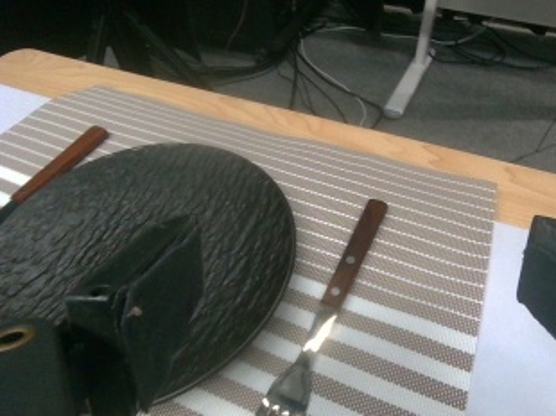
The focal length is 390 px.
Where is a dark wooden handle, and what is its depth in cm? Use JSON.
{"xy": [94, 137], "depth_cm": 35.5}
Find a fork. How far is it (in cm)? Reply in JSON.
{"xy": [282, 411], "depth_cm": 21.5}
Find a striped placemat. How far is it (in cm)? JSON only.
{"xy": [395, 359], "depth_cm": 23.4}
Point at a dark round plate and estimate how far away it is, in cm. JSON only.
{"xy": [155, 183], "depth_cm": 30.7}
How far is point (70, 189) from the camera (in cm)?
29.8
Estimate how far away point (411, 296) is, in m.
0.260
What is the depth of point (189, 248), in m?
0.083
